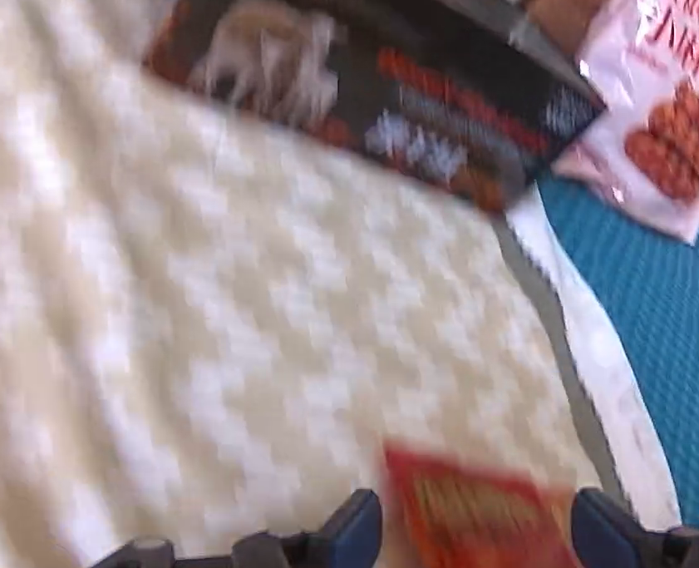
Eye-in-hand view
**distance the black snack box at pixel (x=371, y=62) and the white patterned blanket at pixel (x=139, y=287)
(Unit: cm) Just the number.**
13.1

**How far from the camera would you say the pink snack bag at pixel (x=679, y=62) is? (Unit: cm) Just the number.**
36.0

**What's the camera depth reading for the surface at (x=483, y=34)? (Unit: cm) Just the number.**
23.3

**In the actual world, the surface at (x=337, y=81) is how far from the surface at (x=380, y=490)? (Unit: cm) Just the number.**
15.7

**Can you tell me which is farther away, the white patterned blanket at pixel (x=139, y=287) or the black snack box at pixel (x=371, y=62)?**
black snack box

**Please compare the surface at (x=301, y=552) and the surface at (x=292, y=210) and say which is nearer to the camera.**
surface at (x=301, y=552)

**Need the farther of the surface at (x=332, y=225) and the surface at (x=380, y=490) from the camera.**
surface at (x=332, y=225)

